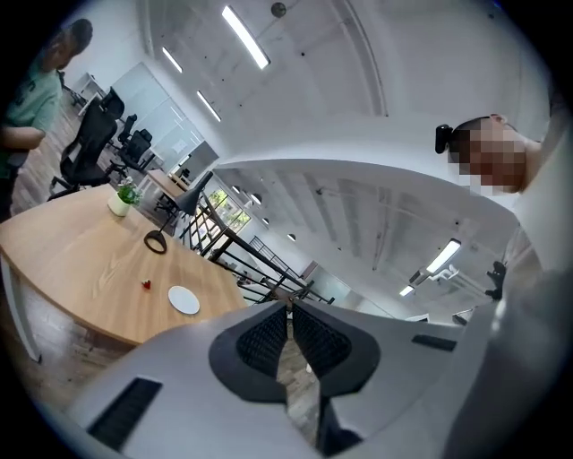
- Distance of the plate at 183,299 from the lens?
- around 46 cm
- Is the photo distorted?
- Yes, by a fisheye lens
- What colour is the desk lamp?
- Black or dark grey
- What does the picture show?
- A tilted wide-angle view from a gripper of an office with a wooden table holding a potted plant, a desk lamp, a white plate and a small red object, with two people nearby.
